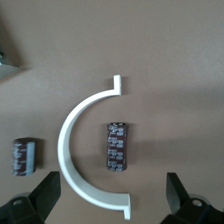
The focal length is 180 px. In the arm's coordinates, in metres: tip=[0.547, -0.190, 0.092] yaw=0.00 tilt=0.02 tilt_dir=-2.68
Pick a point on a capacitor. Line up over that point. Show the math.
Capacitor: at (117, 146)
Spot straight below the gripper: (117, 155)
Offset right in the picture ≈ -0.001 m
Offset up in the picture ≈ 0.012 m
Picture right, in the arm's axes = (cos(yaw), sin(yaw)) = (cos(0.00), sin(0.00)) = (1.000, 0.000)
Picture up, in the arm's axes = (-sin(yaw), cos(yaw)) = (0.000, 1.000)
Move = offset right × picture right + offset up × picture up = -0.001 × (1.000, 0.000) + 0.012 × (0.000, 1.000) = (-0.001, 0.012) m
Goal = tip + move = (0.547, -0.190) + (-0.001, 0.012) = (0.546, -0.178) m
Distance to move = √((-0.001)² + 0.012²) = 0.012 m
Lined up already (within 0.02 m)? 0.012 < 0.02, so yes
